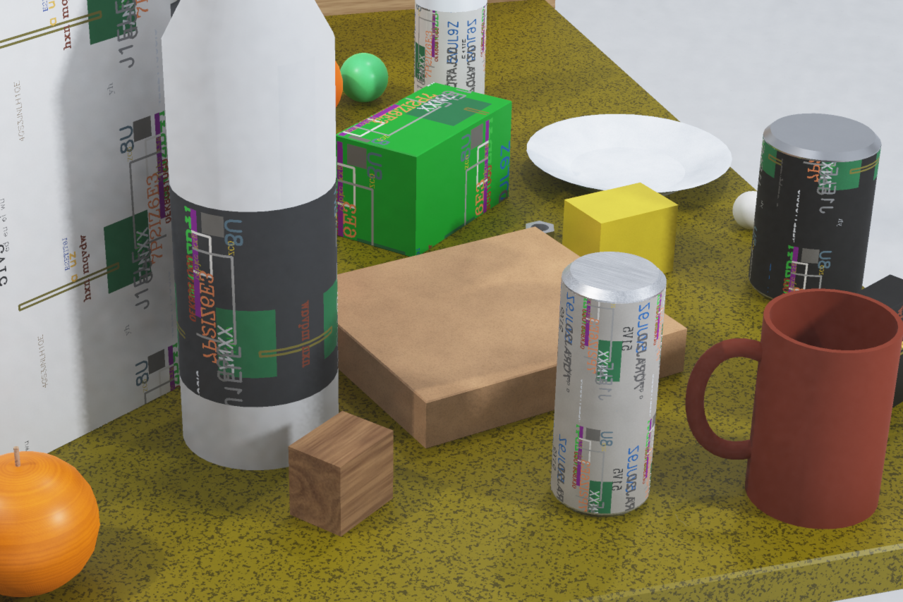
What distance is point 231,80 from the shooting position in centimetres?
90.6

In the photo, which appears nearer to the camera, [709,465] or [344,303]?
[709,465]

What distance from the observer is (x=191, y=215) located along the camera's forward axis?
951 mm

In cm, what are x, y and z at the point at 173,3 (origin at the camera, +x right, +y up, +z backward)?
(-20.1, 21.5, -133.5)

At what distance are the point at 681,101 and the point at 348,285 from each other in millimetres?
2882

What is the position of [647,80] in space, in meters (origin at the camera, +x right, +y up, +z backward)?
(0.429, 0.483, -4.047)

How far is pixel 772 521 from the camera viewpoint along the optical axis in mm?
975

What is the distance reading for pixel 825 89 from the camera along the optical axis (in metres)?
4.022

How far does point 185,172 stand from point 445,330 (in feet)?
0.710

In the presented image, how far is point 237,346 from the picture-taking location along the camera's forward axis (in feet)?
3.197

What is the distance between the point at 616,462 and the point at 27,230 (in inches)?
12.91

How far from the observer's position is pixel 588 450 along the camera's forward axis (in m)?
0.953

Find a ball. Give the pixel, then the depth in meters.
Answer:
[364,77], 1.481 meters

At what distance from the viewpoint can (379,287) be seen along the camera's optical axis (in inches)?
44.90

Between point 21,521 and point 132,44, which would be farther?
point 132,44

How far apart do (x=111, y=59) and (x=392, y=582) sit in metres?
0.309

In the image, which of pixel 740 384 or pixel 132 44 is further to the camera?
pixel 740 384

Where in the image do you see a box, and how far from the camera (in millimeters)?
(463, 334), 1088 millimeters

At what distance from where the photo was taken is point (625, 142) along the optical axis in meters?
1.424
